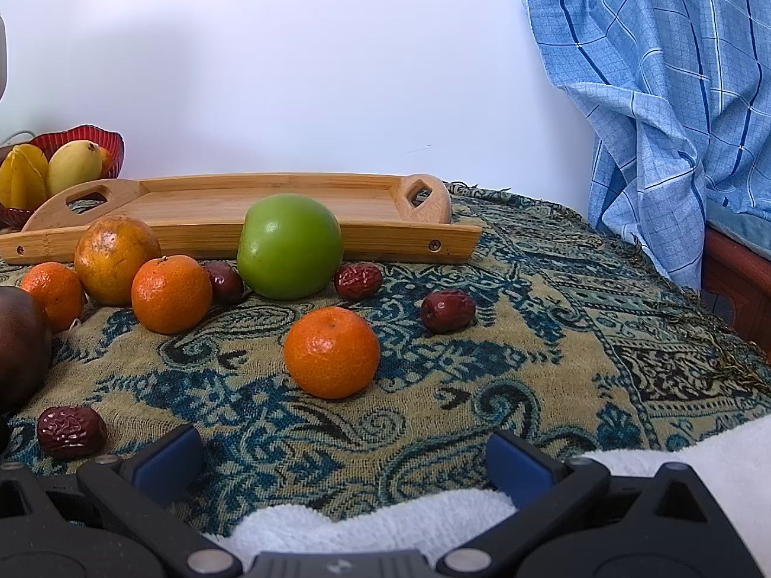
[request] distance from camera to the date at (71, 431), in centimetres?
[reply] 13.4 cm
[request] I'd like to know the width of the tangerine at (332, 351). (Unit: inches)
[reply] 1.4 in
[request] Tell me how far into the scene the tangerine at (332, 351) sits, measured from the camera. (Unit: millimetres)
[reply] 162 mm
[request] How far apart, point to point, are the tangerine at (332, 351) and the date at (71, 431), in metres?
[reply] 0.101 m
